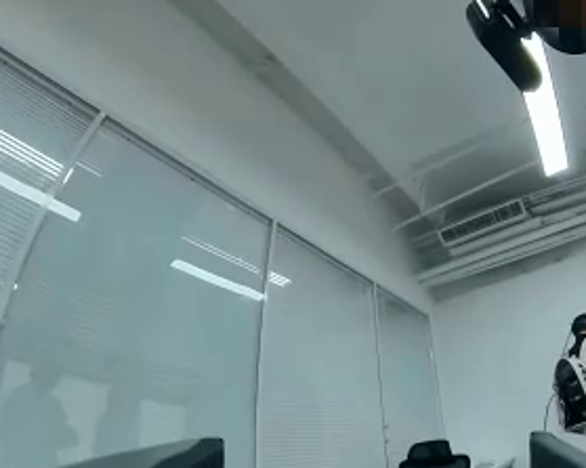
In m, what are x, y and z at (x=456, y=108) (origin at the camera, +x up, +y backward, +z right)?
(1.072, -2.293, 1.252)

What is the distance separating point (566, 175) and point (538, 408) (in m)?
2.341

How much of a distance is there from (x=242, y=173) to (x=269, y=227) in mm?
367

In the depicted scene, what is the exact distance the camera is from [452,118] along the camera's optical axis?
7.785 ft

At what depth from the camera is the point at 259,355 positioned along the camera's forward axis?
1539 millimetres

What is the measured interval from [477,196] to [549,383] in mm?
2050

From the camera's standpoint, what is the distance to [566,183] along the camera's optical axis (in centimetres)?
234.9

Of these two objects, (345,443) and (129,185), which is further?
(345,443)

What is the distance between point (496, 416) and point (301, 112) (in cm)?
331.4

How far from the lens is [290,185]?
2289 millimetres

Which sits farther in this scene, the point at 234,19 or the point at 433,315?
the point at 433,315

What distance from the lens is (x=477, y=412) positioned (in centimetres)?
236.7

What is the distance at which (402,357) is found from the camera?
2.434m

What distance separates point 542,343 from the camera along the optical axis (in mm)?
2270

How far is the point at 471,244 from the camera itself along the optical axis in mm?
2807

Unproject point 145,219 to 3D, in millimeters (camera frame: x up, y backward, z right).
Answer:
(75, -1444, -653)

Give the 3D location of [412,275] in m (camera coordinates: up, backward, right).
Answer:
(-0.437, -3.213, 1.268)

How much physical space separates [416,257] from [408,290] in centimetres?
66.1

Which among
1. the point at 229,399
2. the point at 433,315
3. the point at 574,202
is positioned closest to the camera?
the point at 229,399

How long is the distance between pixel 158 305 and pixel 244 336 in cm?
44.0

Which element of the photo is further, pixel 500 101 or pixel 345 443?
pixel 500 101

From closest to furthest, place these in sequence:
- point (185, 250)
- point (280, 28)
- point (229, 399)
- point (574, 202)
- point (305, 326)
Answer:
1. point (229, 399)
2. point (185, 250)
3. point (305, 326)
4. point (280, 28)
5. point (574, 202)

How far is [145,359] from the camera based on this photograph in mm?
1185
